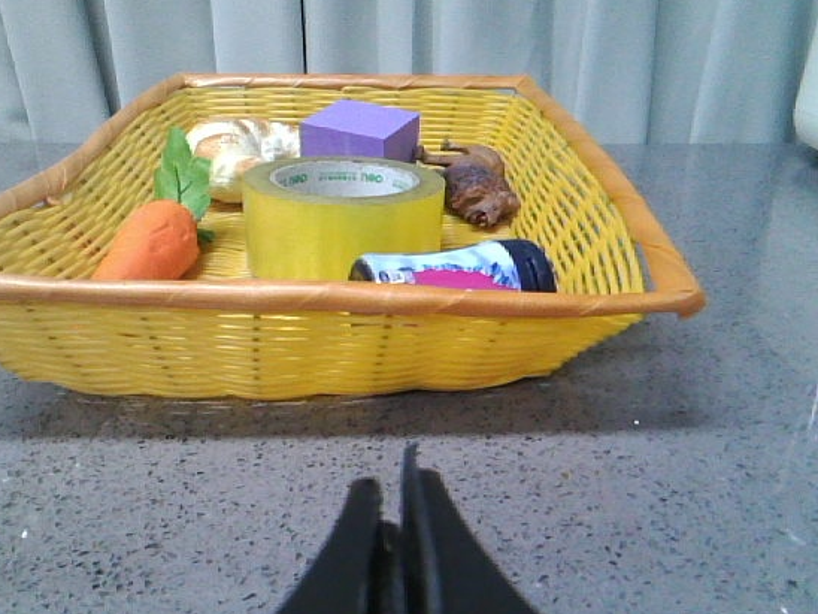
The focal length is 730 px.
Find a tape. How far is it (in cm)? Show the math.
Position in the image: (341, 215)
Edges: (244, 218), (444, 218)
Size in the image = 444 - 244 = 200 px
True size ≈ 10.6 cm
Depth = focal length * true size / size in the image = 730 * 10.6 / 200 = 38.7 cm
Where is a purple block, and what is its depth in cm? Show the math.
Position in the image: (358, 129)
Edges: (300, 126), (419, 133)
Size in the image = sqrt((419 - 300)^2 + (133 - 126)^2) = 119 px
True size ≈ 8.0 cm
Depth = focal length * true size / size in the image = 730 * 8.0 / 119 = 49.1 cm
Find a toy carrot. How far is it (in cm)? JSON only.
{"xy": [150, 241], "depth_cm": 36.9}
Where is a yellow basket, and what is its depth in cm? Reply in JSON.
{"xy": [299, 342], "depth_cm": 26.1}
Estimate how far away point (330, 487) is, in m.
0.254
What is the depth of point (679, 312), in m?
0.250
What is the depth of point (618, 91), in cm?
71.1
